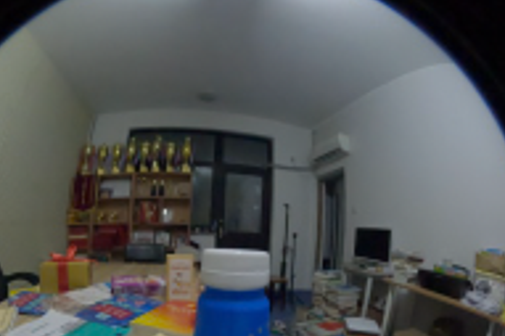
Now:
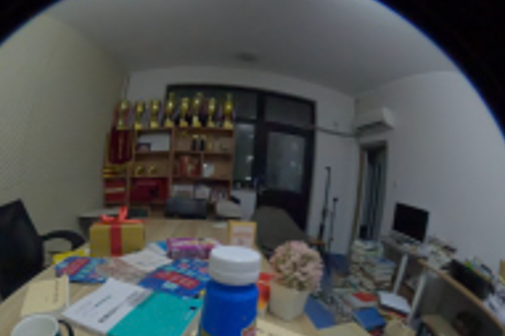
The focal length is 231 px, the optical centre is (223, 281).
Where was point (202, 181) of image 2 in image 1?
[161, 227]
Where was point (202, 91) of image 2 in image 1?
[162, 135]
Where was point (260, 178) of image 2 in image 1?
[219, 221]
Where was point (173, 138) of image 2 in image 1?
[133, 184]
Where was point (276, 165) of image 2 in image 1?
[234, 207]
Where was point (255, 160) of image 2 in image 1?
[213, 203]
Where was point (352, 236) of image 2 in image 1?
[315, 270]
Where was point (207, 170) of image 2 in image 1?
[166, 216]
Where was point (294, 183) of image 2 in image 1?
[254, 224]
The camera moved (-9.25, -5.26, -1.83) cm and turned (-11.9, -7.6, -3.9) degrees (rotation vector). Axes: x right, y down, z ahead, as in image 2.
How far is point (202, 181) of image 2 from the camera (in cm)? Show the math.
Same point in image 1: (161, 227)
Lens distortion: too large to triangulate
Estimated depth ≈ 301.1 cm
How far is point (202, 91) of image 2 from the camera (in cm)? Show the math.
Same point in image 1: (162, 135)
Lens distortion: too large to triangulate
Estimated depth ≈ 254.5 cm
